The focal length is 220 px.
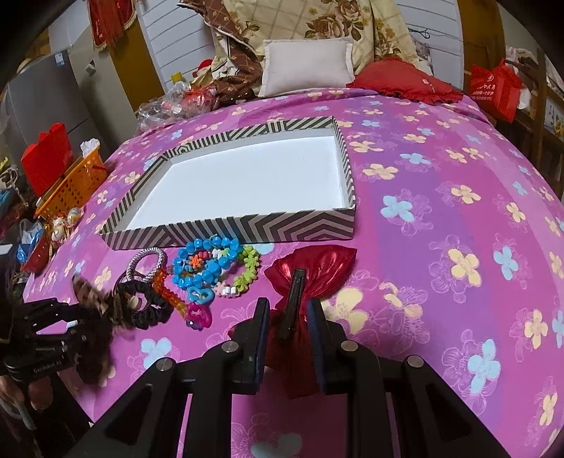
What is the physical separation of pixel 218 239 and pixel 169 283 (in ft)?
0.223

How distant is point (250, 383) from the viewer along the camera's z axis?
0.203 ft

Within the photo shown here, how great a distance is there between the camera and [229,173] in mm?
293

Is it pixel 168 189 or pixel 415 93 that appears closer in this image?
pixel 168 189

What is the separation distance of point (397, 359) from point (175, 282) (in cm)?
18.5

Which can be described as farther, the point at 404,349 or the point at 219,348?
the point at 404,349

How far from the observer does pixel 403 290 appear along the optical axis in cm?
14.3

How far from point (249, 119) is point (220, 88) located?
1.812 ft

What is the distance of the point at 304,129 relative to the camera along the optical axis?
12.10 inches

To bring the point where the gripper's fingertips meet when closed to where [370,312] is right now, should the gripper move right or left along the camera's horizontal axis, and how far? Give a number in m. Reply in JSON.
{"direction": "right", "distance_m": 0.060}

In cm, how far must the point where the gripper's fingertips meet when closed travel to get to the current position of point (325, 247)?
6.1

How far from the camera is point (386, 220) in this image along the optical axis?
0.188 m

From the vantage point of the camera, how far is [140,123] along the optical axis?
0.708m

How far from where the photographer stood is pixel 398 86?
0.453 meters

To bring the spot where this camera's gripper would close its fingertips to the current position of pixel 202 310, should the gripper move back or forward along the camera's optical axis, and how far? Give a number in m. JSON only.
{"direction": "forward", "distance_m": 0.028}

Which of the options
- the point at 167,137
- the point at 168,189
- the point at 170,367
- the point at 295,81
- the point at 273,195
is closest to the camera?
the point at 170,367

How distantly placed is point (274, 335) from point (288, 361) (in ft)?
0.058

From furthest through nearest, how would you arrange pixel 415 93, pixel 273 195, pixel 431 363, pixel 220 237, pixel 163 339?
pixel 415 93, pixel 273 195, pixel 220 237, pixel 163 339, pixel 431 363

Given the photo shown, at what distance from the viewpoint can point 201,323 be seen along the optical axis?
15.3 centimetres

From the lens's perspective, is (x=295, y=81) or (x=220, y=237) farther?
(x=295, y=81)

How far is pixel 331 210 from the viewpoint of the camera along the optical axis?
15.6 cm

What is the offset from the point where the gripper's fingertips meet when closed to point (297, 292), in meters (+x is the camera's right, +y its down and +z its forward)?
(0.008, -0.010, 0.009)

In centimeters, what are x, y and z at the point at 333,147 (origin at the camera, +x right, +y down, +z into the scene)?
(7.2, -15.0, 28.5)

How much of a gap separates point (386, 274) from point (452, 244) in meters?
0.078

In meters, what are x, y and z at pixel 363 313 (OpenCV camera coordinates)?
(0.056, 0.044, 0.141)

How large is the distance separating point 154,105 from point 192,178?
34.03 inches

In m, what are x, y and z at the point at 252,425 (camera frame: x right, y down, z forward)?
(-0.020, 0.113, 0.106)
